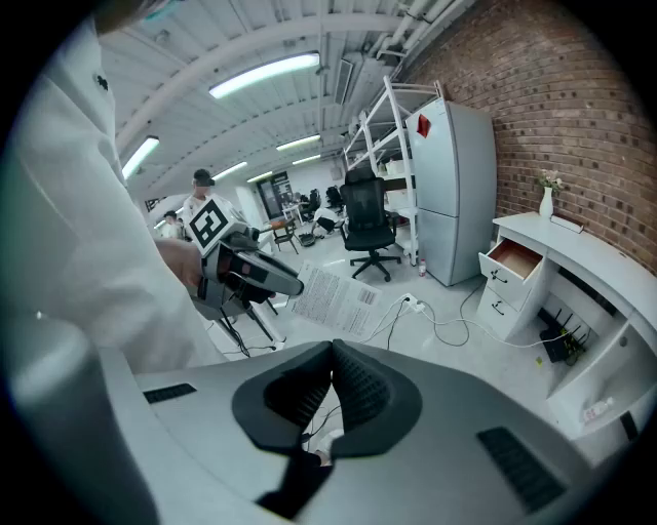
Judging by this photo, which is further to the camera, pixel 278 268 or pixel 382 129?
pixel 382 129

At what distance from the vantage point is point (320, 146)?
4397 millimetres

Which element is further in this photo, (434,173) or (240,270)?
(434,173)

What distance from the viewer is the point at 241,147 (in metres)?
3.137

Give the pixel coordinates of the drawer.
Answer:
(515, 259)

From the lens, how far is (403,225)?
269.1 cm

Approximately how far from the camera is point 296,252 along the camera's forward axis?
10.756 feet

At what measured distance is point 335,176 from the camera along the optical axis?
4.987 metres

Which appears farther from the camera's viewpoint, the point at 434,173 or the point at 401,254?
the point at 401,254

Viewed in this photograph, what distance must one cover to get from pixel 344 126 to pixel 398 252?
4.085 metres

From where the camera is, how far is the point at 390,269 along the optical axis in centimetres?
189.8

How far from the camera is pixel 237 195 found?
4.489 metres

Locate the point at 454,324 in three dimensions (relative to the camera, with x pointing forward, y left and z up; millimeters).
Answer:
(1012, -986, -495)

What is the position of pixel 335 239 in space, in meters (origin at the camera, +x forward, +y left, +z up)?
(3.388, -0.092, 0.513)

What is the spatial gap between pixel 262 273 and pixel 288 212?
5.301 metres

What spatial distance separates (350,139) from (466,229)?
122.23 inches

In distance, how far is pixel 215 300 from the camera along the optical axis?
20.5 cm

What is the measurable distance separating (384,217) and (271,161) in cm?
471.6
